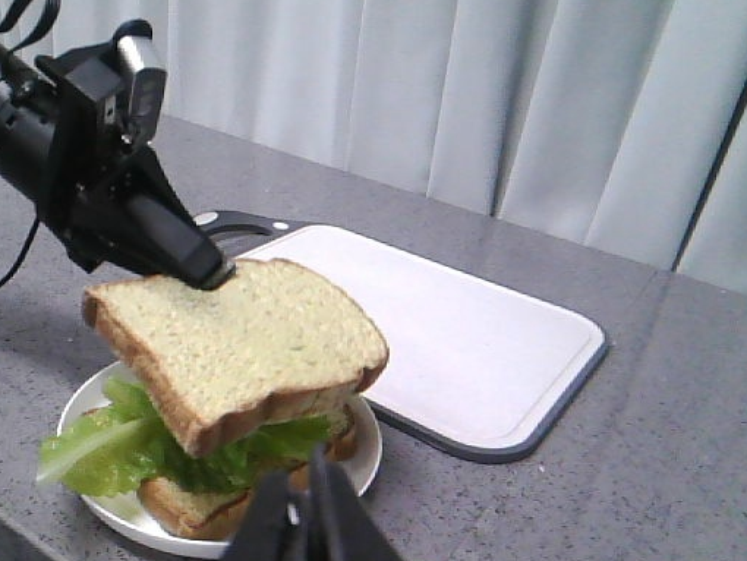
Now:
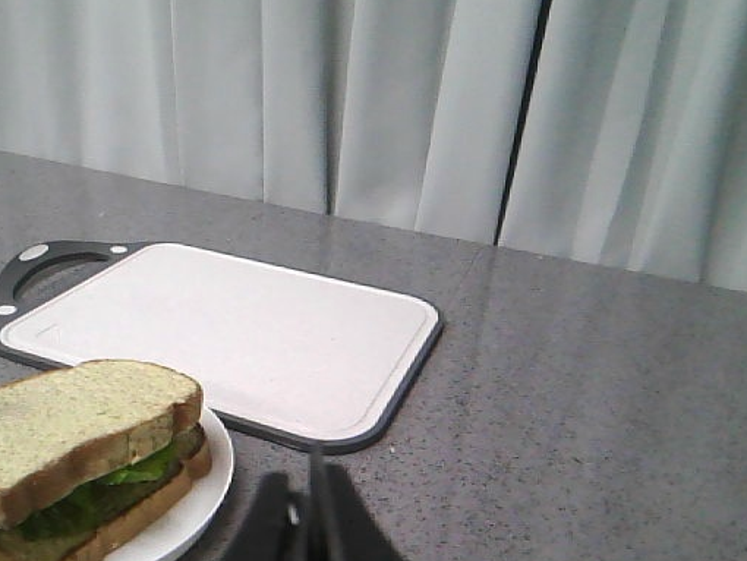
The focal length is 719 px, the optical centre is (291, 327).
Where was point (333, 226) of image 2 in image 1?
[496, 229]
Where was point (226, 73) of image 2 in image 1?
[409, 63]
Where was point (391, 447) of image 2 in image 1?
[541, 466]
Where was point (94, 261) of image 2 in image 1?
[257, 234]
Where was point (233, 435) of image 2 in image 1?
[379, 424]
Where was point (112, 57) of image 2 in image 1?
[297, 37]
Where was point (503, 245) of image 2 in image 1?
[682, 272]
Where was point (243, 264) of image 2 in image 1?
[401, 256]
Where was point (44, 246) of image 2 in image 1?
[214, 214]
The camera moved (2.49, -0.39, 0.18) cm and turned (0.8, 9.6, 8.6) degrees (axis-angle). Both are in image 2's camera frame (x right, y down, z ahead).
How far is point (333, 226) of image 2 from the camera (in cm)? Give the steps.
In image 1: (496, 229)
Lens distortion: small
With the camera's turn undone = (496, 229) rotated by (-0.8, -9.6, -8.6) degrees = (355, 222)
Parallax in x = 355 − 333 = 22 px
Pixels from centre = 355 − 291 = 64 px
Depth = (focal length × move right − pixels from centre × move ahead) ÷ parallax = (719 × 2.49 − 64 × 0.18) ÷ 22 = (1790.31 − 11.52) ÷ 22 = 1778.79 ÷ 22 = 80.9 cm
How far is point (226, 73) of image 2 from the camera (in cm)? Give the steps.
In image 1: (409, 63)
Lens distortion: small
With the camera's turn undone = (409, 63) rotated by (-0.8, -9.6, -8.6) degrees = (248, 71)
Parallax in x = 248 − 226 = 22 px
Pixels from centre = 248 − 291 = -43 px
Depth = (focal length × move right − pixels from centre × move ahead) ÷ parallax = (719 × 2.49 − (-43) × 0.18) ÷ 22 = (1790.31 − (-7.74)) ÷ 22 = 1798.05 ÷ 22 = 81.7 cm
